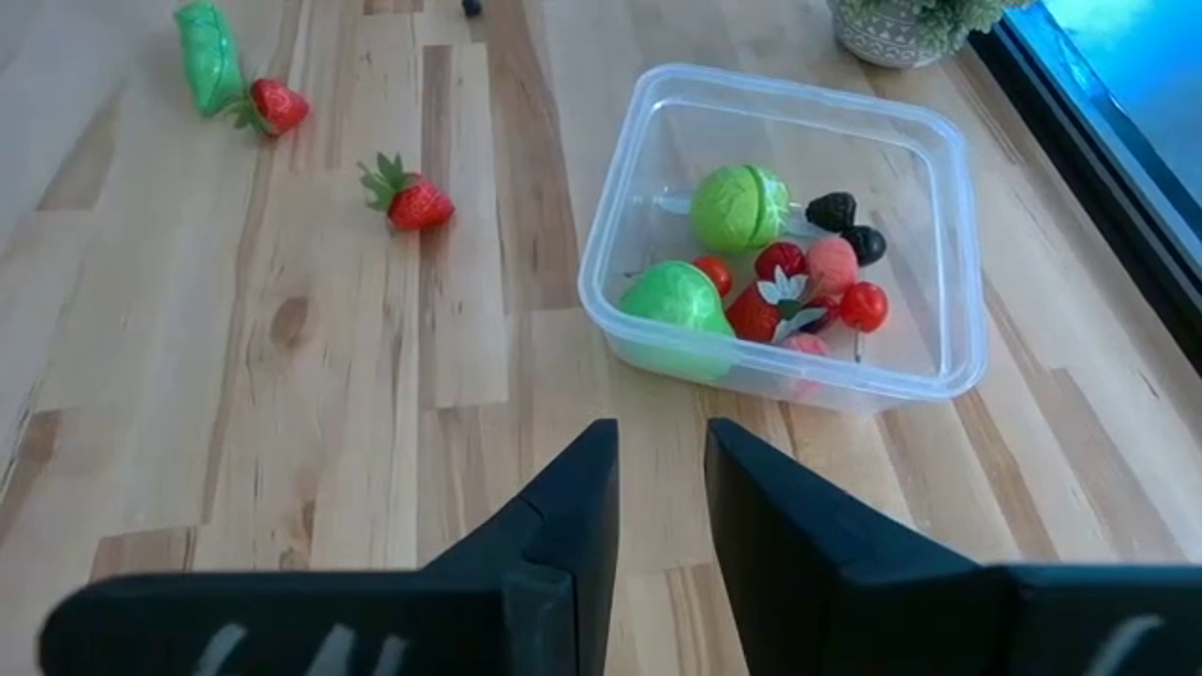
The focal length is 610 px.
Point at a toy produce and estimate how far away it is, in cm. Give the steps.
Location: (740, 198)
Opposite edges: (692, 209), (787, 209)
Apparent span = 787 - 692 = 95 px
Actual span ≈ 5.0 cm
Depth = focal length · actual span / apparent span = 610 · 5.0 / 95 = 32.1 cm
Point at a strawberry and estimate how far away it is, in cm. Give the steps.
Location: (406, 196)
Opposite edges: (384, 212), (421, 174)
Apparent span = √((421 - 384)² + (212 - 174)²) = 53 px
Actual span ≈ 2.9 cm
Depth = focal length · actual span / apparent span = 610 · 2.9 / 53 = 33.4 cm
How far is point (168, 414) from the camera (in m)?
0.276
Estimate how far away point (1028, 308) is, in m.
0.339
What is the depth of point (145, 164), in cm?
34.5
